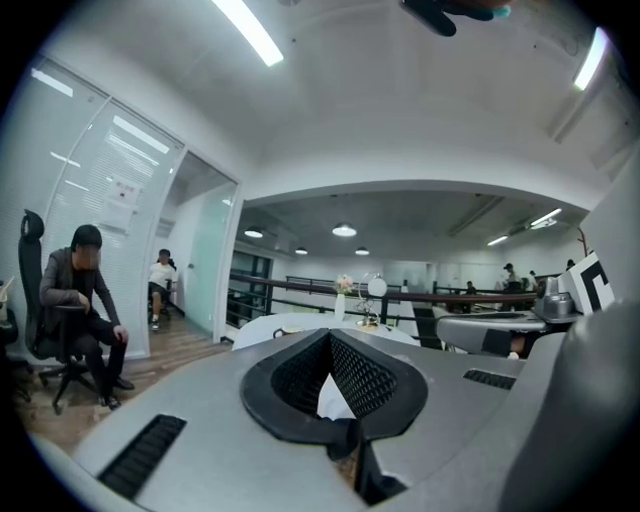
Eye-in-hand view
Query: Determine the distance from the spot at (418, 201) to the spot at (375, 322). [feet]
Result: 12.3
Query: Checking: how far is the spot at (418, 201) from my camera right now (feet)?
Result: 11.1
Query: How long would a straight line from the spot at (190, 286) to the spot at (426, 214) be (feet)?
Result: 19.2
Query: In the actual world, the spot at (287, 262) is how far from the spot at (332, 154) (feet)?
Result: 18.8
